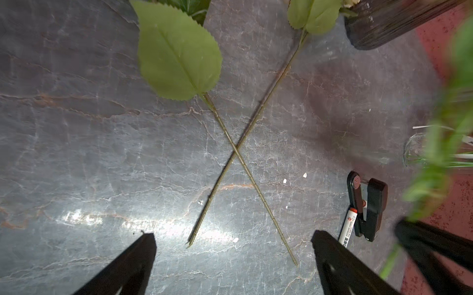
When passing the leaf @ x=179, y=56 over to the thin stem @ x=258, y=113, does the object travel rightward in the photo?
yes
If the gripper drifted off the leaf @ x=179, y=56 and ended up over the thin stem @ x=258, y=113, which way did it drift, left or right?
right
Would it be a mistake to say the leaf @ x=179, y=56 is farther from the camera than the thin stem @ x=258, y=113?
yes
